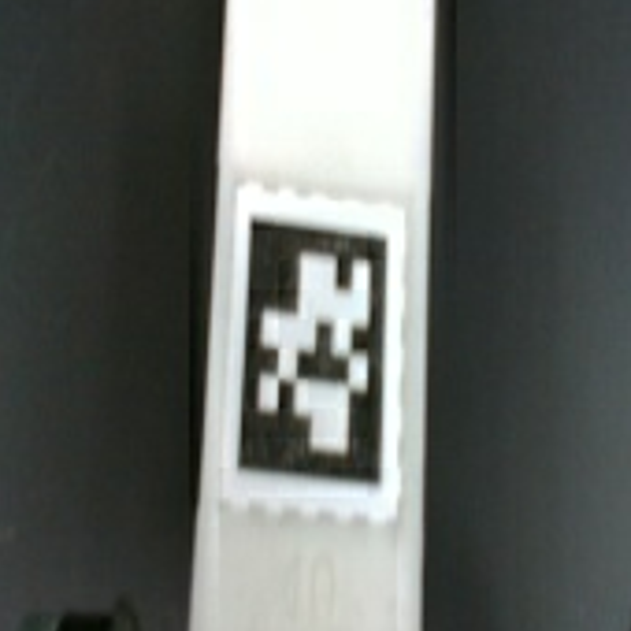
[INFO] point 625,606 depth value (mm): 108
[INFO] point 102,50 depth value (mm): 117
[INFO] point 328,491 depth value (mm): 79
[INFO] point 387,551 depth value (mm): 78
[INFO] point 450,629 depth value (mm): 106
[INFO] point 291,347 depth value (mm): 81
